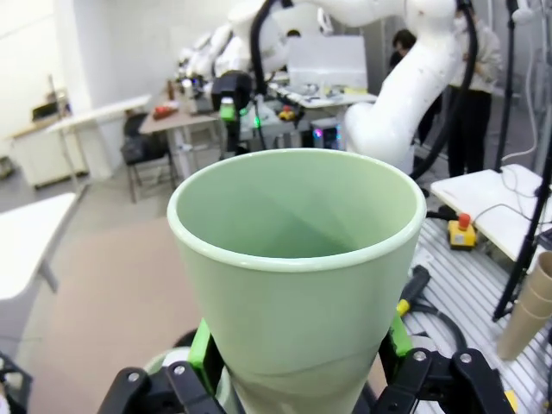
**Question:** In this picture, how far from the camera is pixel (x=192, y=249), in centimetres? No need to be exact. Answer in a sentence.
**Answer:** Pixel (x=192, y=249) is at a depth of 7 centimetres.

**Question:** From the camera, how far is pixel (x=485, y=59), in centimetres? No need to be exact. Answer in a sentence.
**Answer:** The distance between the lens and pixel (x=485, y=59) is 148 centimetres.

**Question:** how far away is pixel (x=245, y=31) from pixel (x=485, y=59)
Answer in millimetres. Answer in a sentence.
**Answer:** The estimated distance from pixel (x=245, y=31) to pixel (x=485, y=59) is 1722 millimetres.

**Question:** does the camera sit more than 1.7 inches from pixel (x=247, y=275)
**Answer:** yes

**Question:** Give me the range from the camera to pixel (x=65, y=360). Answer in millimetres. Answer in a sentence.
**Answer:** The z-distance from the camera to pixel (x=65, y=360) is 432 millimetres.

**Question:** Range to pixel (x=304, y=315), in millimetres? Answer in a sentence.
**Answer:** The estimated depth of pixel (x=304, y=315) from the camera is 72 millimetres.

